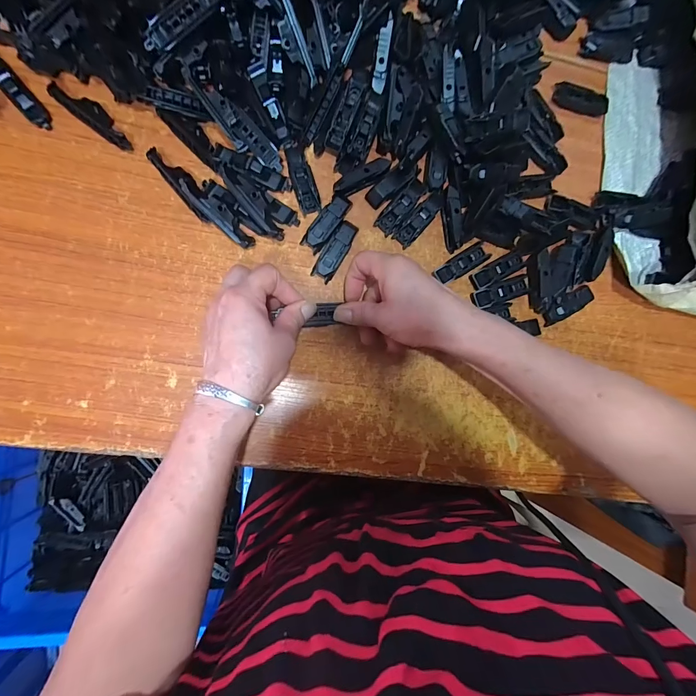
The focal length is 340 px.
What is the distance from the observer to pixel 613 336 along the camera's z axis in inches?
15.49

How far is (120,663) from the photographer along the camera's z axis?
20.1cm

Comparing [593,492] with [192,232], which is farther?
[593,492]

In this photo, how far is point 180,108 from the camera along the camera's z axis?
1.064 feet

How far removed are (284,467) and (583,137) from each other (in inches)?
19.83

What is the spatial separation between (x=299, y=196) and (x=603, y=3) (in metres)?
0.435

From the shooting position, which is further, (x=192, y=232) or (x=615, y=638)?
(x=192, y=232)

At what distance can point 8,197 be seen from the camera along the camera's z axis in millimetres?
312

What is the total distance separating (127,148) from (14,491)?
616mm

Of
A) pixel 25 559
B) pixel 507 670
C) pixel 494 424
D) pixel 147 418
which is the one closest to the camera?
pixel 507 670

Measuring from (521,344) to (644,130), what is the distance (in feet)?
1.240

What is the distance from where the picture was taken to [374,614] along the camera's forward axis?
20.7cm

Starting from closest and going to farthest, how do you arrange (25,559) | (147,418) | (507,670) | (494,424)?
1. (507,670)
2. (147,418)
3. (494,424)
4. (25,559)

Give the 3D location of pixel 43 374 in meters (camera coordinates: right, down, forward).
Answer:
(-0.274, 0.024, 0.308)

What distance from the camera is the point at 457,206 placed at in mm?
354

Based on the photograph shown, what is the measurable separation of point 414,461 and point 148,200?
0.370 m

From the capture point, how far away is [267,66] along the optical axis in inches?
13.02

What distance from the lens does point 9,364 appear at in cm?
30.5

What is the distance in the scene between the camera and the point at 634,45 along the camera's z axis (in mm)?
406

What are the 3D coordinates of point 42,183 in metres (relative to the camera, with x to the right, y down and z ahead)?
(-0.284, -0.153, 0.318)

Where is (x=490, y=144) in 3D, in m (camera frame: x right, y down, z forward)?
(0.145, -0.208, 0.348)

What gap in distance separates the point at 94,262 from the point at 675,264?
60.5 cm
